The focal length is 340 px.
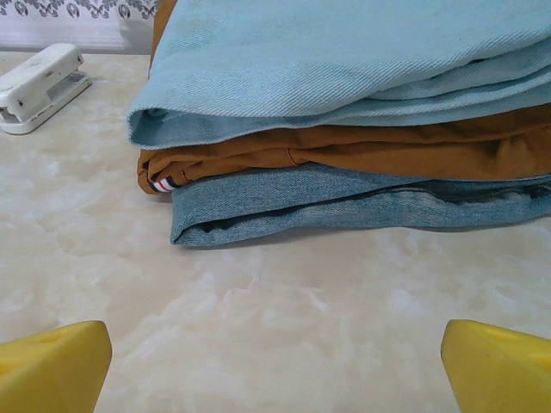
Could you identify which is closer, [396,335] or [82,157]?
[396,335]

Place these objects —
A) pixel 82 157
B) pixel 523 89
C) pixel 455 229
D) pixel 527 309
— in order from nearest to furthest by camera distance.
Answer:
pixel 523 89
pixel 527 309
pixel 455 229
pixel 82 157

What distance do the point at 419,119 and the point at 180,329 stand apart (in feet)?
0.561

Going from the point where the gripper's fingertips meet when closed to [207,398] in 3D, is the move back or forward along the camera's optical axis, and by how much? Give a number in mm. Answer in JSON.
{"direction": "forward", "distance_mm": 63}

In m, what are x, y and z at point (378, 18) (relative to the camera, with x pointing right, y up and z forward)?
(0.068, 0.127, 0.222)

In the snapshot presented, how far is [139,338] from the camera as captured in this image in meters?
0.175

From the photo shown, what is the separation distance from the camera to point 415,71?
6.49 inches

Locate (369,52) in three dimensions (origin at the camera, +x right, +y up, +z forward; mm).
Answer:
(52, 88, 186)

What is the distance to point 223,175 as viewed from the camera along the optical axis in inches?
8.44

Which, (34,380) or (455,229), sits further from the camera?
(455,229)

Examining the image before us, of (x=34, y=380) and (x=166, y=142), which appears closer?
(x=34, y=380)

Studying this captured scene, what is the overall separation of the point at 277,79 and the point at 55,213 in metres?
0.178

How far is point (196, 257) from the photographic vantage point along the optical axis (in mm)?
210

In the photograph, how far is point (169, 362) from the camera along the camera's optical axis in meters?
0.167

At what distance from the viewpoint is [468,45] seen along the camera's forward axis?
0.166 metres

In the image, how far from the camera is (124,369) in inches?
6.46

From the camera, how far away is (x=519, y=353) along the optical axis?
0.071 meters

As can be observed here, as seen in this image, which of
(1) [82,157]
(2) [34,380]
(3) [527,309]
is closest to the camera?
(2) [34,380]

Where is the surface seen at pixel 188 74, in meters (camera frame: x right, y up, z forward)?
(-0.048, 0.074, 0.183)

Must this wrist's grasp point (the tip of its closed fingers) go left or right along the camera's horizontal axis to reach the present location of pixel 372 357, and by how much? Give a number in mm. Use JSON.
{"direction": "right", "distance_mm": 48}

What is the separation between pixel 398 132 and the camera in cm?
19.4

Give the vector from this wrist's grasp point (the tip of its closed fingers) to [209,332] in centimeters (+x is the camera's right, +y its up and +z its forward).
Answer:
(-3.5, -2.9, 8.4)

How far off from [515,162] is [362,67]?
0.387 ft

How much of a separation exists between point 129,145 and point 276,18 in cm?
15.7

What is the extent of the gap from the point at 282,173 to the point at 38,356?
0.155 metres

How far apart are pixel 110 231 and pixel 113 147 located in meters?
0.094

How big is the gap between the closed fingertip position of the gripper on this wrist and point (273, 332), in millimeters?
90
